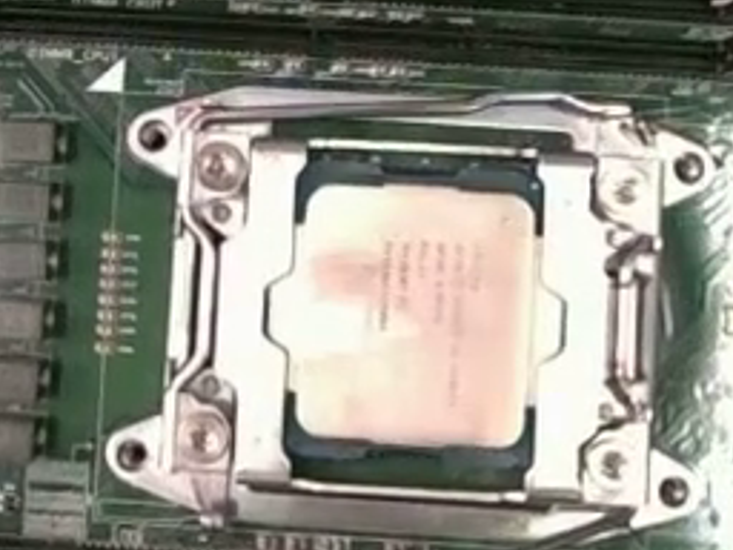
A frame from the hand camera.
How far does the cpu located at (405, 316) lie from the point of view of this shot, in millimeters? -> 193mm
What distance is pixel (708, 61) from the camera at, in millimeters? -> 199mm
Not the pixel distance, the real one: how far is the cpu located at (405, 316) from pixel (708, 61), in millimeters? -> 69mm
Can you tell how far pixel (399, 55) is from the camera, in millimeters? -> 199mm
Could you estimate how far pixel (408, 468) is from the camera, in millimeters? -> 200mm
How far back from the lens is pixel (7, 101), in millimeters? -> 197mm
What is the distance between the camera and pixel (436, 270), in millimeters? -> 193mm
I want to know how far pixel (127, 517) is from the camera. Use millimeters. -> 200mm
